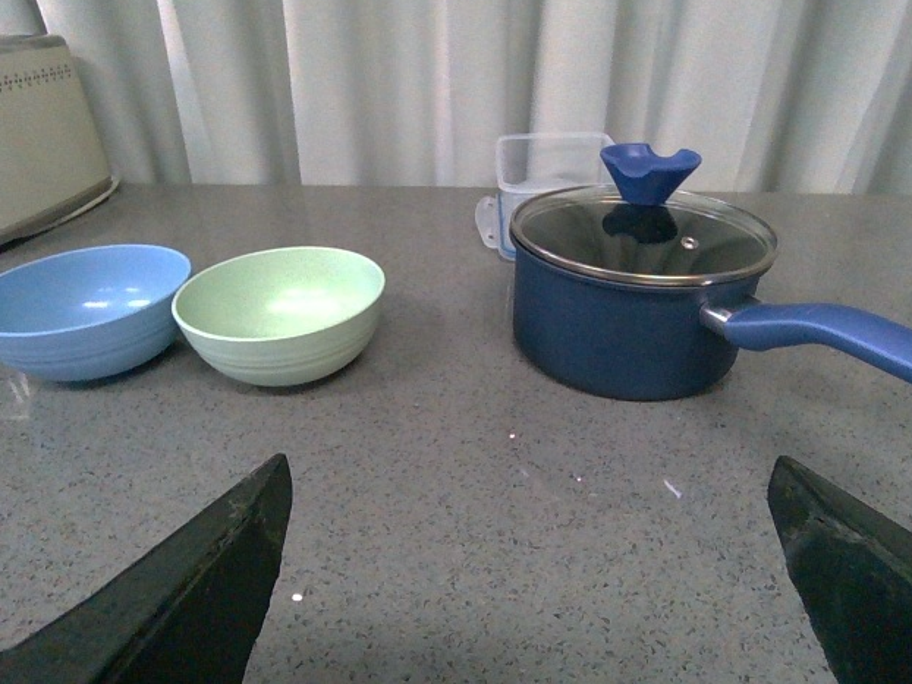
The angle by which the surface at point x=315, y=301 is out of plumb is 38°.
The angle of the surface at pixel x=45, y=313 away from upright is 38°.
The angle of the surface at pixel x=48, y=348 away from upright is 13°.
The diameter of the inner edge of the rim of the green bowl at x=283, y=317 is 0.124 m.
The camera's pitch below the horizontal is 31°.
